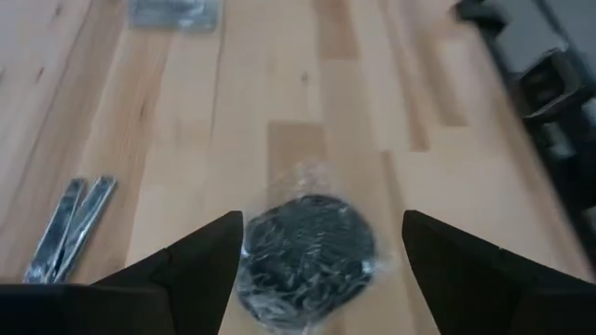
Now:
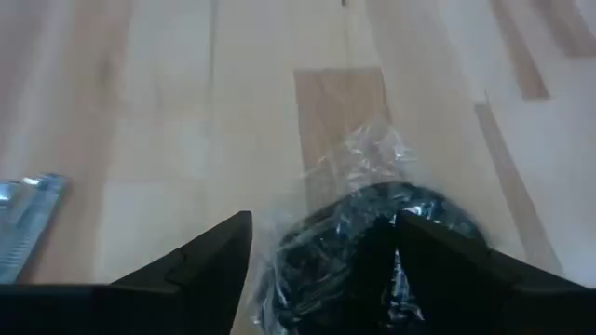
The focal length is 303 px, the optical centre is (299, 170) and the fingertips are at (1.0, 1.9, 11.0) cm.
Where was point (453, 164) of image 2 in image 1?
[360, 187]
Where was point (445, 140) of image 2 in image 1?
[357, 172]
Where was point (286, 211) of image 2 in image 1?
[253, 207]
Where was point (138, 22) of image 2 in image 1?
[167, 80]
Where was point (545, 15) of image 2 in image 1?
[435, 97]
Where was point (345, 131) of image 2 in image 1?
[294, 161]
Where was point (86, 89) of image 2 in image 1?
[130, 123]
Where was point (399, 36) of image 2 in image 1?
[339, 104]
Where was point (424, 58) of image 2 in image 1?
[352, 119]
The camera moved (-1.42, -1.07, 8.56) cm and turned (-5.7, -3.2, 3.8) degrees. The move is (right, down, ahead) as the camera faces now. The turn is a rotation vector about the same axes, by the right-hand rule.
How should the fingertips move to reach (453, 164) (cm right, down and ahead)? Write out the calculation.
In image 1: (360, 187)
Lens distortion: small
Corrected for the turn = (360, 187) rotated by (5.7, 3.2, -3.8) degrees = (378, 152)
Disparity in x = 378 − 453 = -75 px
Pixels from centre = 378 − 299 = 79 px
Depth = (focal length × move right − pixels from centre × move ahead) ÷ disparity = (303 × (-1.42) − 79 × 8.56) ÷ (-75) = (-430.26 − 676.24) ÷ (-75) = -1106.5 ÷ (-75) = 14.8 cm
Right of the camera = (x − centre x) × depth ÷ focal length = (453 − 299) × 14.8 ÷ 303 = 7.5 cm
Down from the camera = (y − centre y) × depth ÷ focal length = (164 − 170) × 14.8 ÷ 303 = -0.3 cm
From the fingertips = (right, down, depth) − fingertips = (7.5, -0.3, 14.8) − (1.0, 1.9, 11.0) = (6.5, -2.2, 3.8) cm
Between the fingers? no
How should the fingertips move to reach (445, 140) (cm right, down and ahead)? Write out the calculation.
In image 1: (357, 172)
Lens distortion: small
Corrected for the turn = (357, 172) rotated by (5.7, 3.2, -3.8) degrees = (374, 137)
Disparity in x = 374 − 445 = -71 px
Pixels from centre = 374 − 299 = 75 px
Depth = (focal length × move right − pixels from centre × move ahead) ÷ disparity = (303 × (-1.42) − 75 × 8.56) ÷ (-71) = (-430.26 − 642) ÷ (-71) = -1072.26 ÷ (-71) = 15.1 cm
Right of the camera = (x − centre x) × depth ÷ focal length = (445 − 299) × 15.1 ÷ 303 = 7.3 cm
Down from the camera = (y − centre y) × depth ÷ focal length = (140 − 170) × 15.1 ÷ 303 = -1.5 cm
From the fingertips = (right, down, depth) − fingertips = (7.3, -1.5, 15.1) − (1.0, 1.9, 11.0) = (6.3, -3.4, 4.1) cm
Between the fingers? no
